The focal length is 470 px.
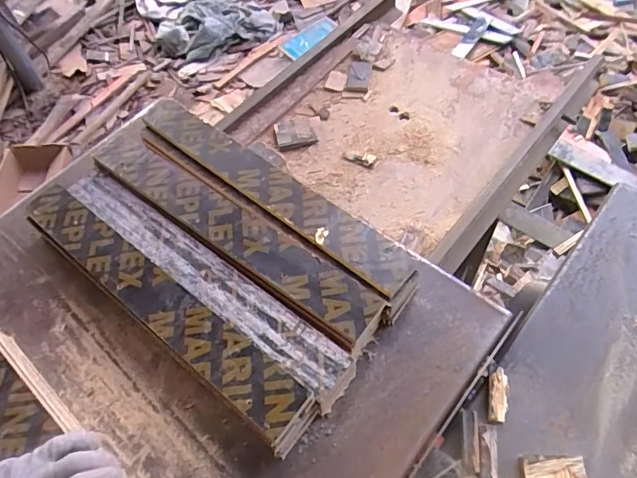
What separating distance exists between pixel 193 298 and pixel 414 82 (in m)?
0.650

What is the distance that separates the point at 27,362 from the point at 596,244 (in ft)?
2.501

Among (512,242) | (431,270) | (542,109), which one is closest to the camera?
(431,270)

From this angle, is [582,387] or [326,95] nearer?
[582,387]

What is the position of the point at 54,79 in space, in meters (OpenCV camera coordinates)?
(-1.054, -0.638, 1.889)

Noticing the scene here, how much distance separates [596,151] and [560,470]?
41.08 inches

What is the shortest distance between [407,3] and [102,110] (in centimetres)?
144.8

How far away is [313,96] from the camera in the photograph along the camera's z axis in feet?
3.130

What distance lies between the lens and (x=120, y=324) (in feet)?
2.090

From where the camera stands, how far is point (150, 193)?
67.9cm

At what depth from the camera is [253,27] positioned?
6.913ft

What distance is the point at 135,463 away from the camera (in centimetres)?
54.5

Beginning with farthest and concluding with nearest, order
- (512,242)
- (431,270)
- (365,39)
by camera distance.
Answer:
(512,242) > (365,39) > (431,270)

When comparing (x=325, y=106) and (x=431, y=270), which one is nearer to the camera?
(x=431, y=270)

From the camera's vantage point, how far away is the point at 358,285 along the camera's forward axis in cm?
58.3

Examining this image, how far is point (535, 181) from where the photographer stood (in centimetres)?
133.1

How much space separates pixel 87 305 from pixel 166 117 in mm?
322

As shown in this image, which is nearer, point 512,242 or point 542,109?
point 542,109

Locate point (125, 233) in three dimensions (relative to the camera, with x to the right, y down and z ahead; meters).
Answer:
(-0.269, -0.008, 0.660)

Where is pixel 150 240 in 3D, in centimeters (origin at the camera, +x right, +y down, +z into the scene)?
(-23.3, 0.2, 65.3)

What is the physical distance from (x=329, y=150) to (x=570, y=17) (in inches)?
67.39

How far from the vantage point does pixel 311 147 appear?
892 millimetres

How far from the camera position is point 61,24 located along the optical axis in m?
1.896
